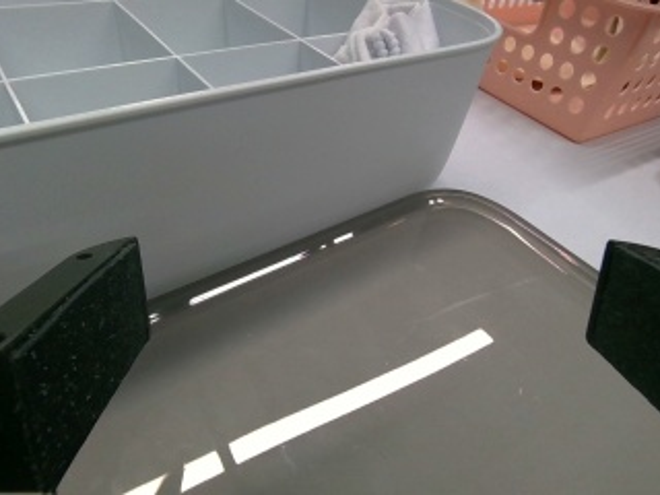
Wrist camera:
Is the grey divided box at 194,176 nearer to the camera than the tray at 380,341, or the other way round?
the grey divided box
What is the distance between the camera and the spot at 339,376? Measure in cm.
approximately 14.5 cm
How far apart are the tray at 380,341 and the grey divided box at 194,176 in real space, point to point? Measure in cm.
approximately 8.3 cm
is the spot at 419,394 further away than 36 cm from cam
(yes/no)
no
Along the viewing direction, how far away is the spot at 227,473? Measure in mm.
approximately 120 mm
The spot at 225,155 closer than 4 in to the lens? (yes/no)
no
